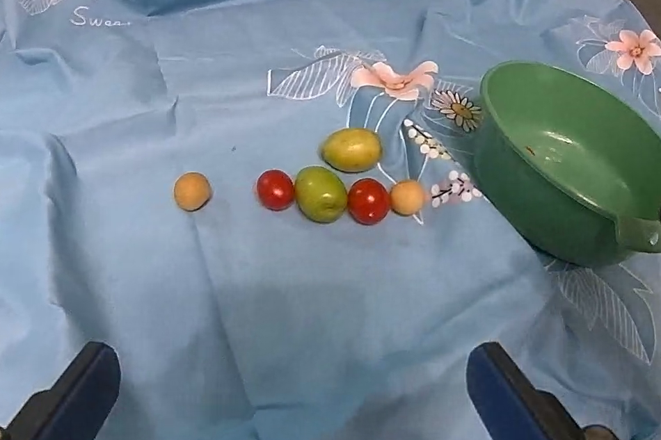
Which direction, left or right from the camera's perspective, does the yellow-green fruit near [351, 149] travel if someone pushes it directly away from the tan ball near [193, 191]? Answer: right
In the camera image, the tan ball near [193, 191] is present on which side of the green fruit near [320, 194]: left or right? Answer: left
